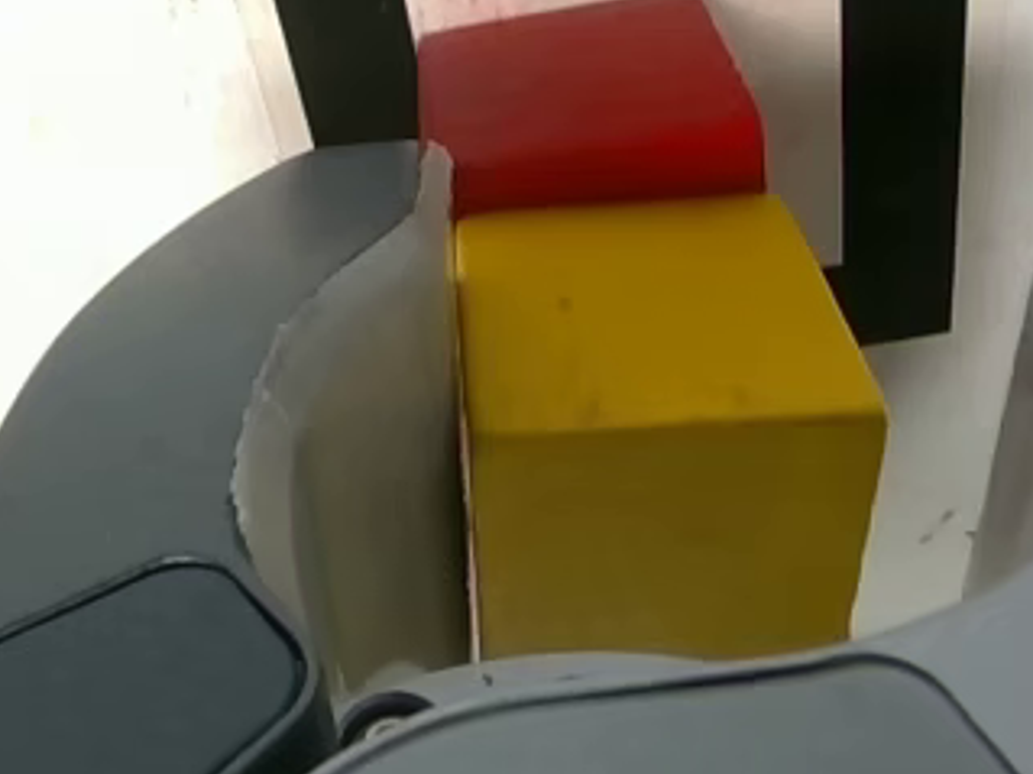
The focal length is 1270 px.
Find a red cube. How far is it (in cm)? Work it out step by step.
Position in the image: (584, 105)
Edge pixels: (421, 126), (750, 87)
Span in pixels = sqrt((750 - 421)^2 + (126 - 87)^2) = 331 px
Real span ≈ 4.1 cm
Distance = focal length * real span / span in pixels = 1270 * 4.1 / 331 = 15.7 cm
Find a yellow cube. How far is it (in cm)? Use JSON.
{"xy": [658, 419], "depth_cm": 11.9}
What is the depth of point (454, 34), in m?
0.180
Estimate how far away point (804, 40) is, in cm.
18.4
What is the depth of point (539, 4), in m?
0.180
